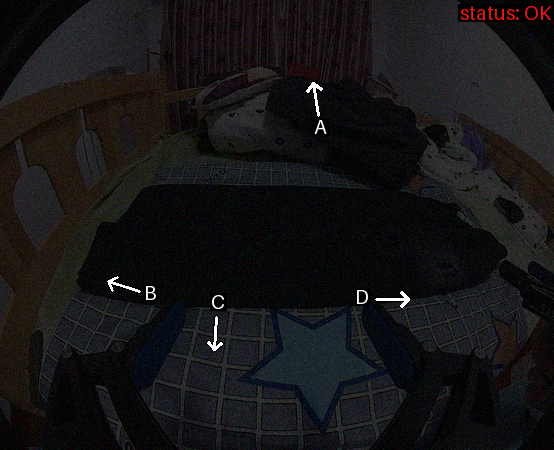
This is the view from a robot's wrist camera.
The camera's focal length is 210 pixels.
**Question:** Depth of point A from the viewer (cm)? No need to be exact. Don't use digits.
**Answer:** Fifty-seven centimetres

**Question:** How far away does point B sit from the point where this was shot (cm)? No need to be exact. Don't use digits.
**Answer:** Twenty-seven centimetres

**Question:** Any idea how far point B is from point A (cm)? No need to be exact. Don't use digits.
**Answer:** Seventy-eight centimetres

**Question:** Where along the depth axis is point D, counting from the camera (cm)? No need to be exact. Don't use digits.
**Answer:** Twenty-eight centimetres

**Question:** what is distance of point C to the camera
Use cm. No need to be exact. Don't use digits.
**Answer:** Twenty-three centimetres

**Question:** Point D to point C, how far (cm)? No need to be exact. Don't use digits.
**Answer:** Thirty centimetres

